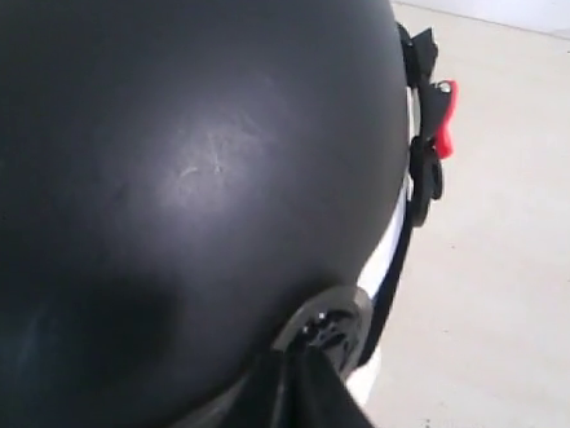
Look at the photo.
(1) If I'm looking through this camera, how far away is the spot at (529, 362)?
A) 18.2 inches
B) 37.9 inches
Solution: A) 18.2 inches
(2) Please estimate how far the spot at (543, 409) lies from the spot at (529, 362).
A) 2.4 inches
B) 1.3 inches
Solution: B) 1.3 inches
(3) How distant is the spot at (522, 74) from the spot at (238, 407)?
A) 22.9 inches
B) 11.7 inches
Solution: A) 22.9 inches
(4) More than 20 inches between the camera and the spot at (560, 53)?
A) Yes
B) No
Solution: A) Yes
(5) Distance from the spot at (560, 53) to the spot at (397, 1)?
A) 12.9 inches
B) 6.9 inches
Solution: B) 6.9 inches
